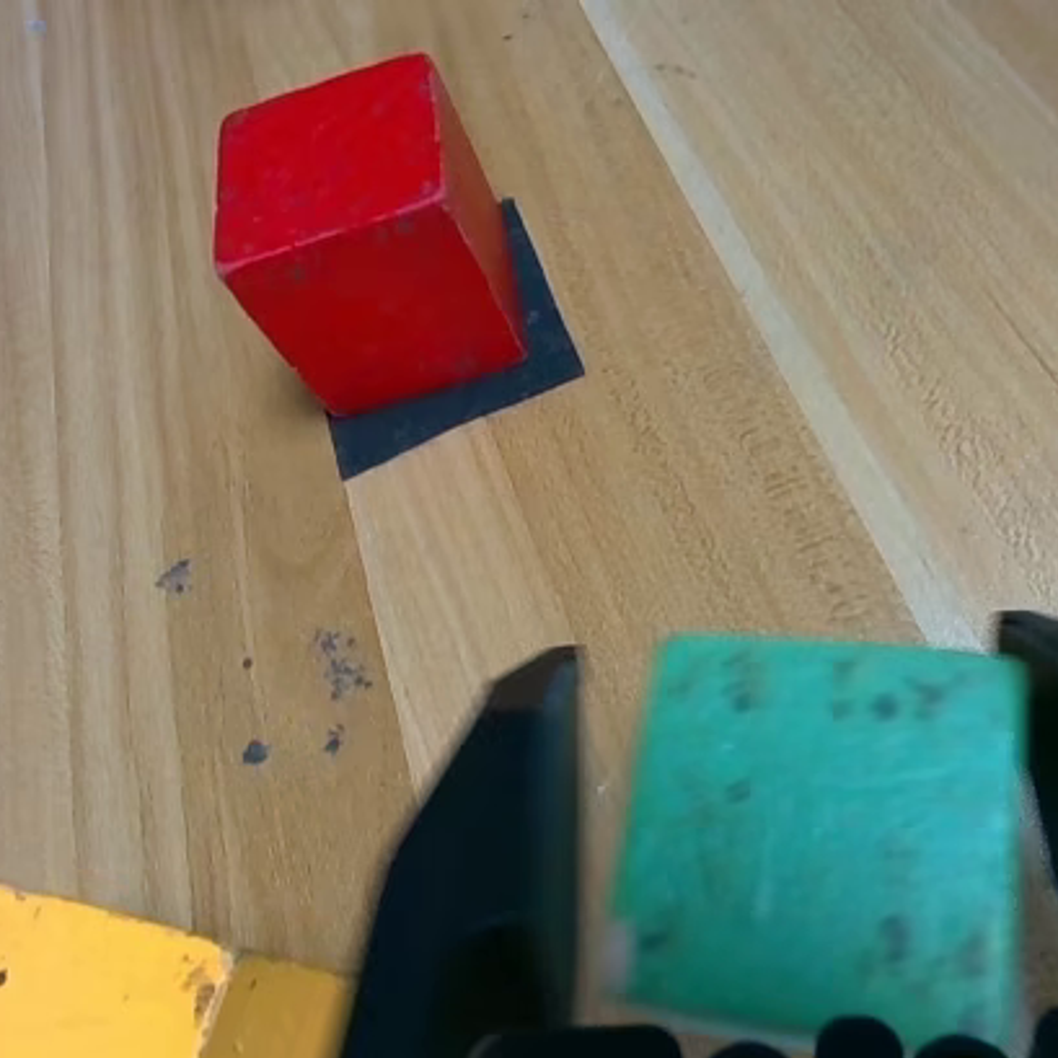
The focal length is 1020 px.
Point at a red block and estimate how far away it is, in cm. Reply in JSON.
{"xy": [366, 226], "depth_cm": 15.7}
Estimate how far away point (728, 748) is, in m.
0.104
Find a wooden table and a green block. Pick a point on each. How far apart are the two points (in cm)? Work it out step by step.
Wooden table: pixel (1004, 337), depth ≈ 16.9 cm
Green block: pixel (826, 823), depth ≈ 9.9 cm
Gap in the image plane ≈ 7.9 cm
Depth gap = 16.9 - 9.9 = 7.0 cm
Distance = √(gap in the image plane² + depth gap²) = √(7.9² + 7.0²) = 10.6 cm
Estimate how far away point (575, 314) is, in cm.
19.3
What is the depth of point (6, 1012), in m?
0.110
